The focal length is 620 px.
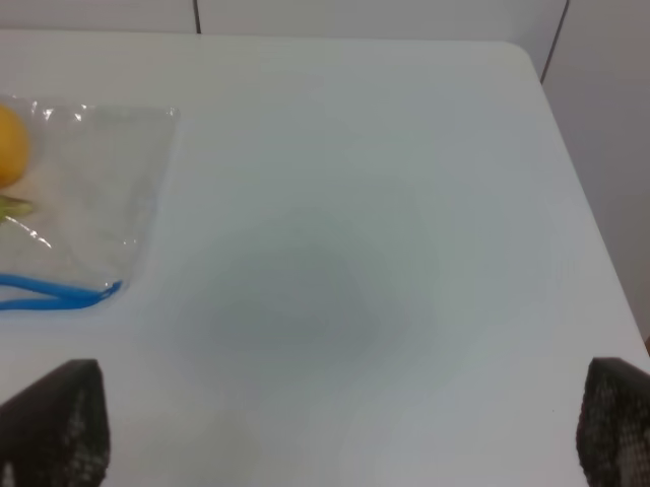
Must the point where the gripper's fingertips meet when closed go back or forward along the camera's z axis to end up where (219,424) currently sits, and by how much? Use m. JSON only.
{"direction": "forward", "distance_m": 0.257}

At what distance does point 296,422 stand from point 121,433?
104 millimetres

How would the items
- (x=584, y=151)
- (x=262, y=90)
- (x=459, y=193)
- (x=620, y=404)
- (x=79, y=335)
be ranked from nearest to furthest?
(x=620, y=404)
(x=79, y=335)
(x=459, y=193)
(x=262, y=90)
(x=584, y=151)

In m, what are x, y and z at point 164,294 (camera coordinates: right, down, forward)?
(-0.117, 0.036, 0.443)

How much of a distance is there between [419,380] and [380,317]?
5.5 centimetres

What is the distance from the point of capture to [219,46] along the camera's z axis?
66.8 centimetres

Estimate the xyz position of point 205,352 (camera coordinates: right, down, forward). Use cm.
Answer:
(-8.1, 7.2, 41.1)

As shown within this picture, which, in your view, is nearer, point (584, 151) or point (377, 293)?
point (377, 293)

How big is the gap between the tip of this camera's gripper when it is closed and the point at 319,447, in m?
0.265

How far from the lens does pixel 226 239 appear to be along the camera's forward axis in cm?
48.1

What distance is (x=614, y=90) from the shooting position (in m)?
0.722

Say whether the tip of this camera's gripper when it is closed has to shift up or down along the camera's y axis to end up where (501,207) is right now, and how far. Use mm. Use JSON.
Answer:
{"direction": "up", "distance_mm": 61}

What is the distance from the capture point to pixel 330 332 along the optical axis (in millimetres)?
425

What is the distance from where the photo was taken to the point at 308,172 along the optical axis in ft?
1.772

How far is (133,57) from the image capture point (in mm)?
645

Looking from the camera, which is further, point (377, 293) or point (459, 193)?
point (459, 193)

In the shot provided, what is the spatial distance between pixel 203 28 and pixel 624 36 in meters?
0.456

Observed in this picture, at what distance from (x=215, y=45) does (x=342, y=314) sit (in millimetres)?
375

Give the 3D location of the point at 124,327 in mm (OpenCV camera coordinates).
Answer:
(-138, 56, 423)

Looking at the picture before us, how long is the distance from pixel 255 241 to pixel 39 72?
1.033ft

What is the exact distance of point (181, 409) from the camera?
1.256 ft

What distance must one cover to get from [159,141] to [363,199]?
0.192 metres

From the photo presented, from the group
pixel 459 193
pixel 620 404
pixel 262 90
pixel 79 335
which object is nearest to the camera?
pixel 620 404

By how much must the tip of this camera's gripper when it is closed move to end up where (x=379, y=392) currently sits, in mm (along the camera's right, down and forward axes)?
(31, 65, 276)

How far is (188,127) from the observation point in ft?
1.883

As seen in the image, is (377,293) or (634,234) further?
(634,234)

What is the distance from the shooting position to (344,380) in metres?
0.400
